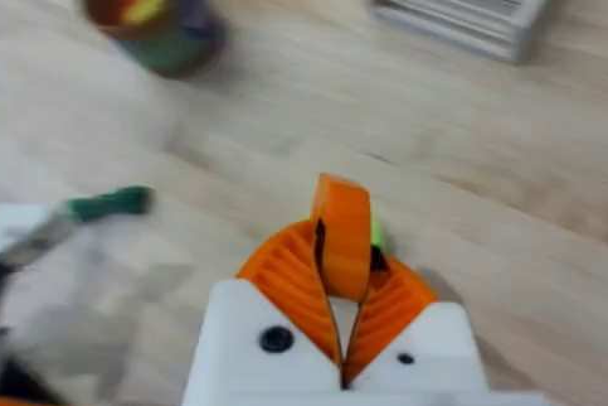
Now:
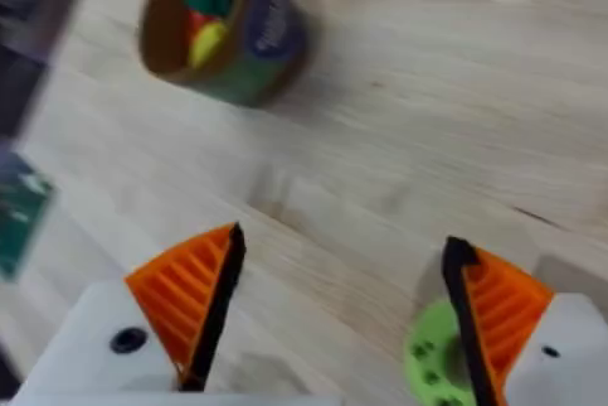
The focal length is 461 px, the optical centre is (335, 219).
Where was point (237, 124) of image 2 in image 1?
[155, 90]
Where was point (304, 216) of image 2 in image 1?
[210, 159]
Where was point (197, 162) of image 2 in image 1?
[111, 117]
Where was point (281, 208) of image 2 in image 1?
[193, 154]
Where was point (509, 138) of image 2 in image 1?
[365, 110]
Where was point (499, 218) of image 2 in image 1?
[356, 159]
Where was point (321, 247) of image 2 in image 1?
[223, 181]
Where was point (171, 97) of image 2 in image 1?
[90, 65]
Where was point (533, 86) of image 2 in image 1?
[382, 81]
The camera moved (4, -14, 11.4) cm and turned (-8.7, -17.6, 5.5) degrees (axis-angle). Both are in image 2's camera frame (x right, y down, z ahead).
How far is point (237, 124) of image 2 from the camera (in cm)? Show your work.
In image 1: (155, 90)
Lens distortion: small
Corrected for the turn = (155, 90) rotated by (8.7, 17.6, -5.5) degrees = (286, 34)
Shift in y = 34 - 124 = -90 px
Pixels from centre = 34 - 219 = -185 px
Depth = (focal length · move down - pixels from centre · move ahead) / shift = (461 · (-14) - (-185) · 11.4) / (-90) = (-6454 - (-2109)) / (-90) = -4345 / (-90) = 48.3 cm
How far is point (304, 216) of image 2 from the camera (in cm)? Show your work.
In image 1: (210, 159)
Lens distortion: small
Corrected for the turn = (210, 159) rotated by (8.7, 17.6, -5.5) degrees = (345, 95)
Shift in y = 95 - 216 = -121 px
Pixels from centre = 95 - 219 = -124 px
Depth = (focal length · move down - pixels from centre · move ahead) / shift = (461 · (-14) - (-124) · 11.4) / (-121) = (-6454 - (-1413.6)) / (-121) = -5040.4 / (-121) = 41.7 cm
